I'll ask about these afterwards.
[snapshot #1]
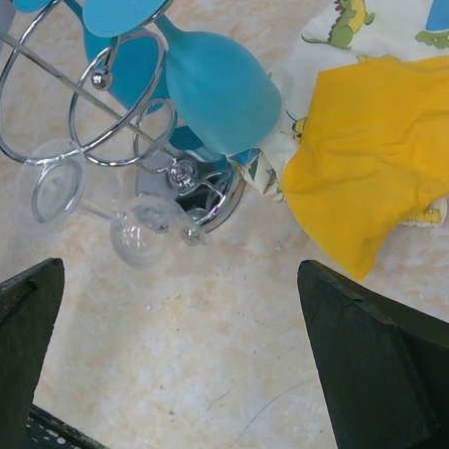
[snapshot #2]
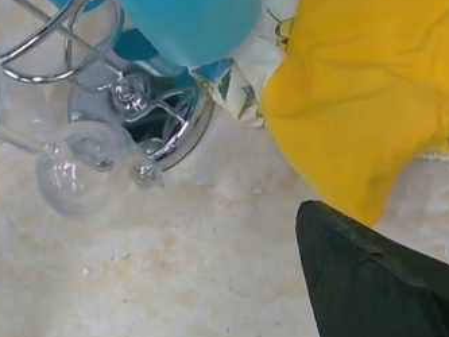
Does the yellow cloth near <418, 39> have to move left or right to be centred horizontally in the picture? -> Left.
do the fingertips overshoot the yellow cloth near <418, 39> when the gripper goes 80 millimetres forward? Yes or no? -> No.
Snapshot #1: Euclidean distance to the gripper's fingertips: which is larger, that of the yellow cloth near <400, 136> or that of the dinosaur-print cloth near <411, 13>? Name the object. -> The dinosaur-print cloth.
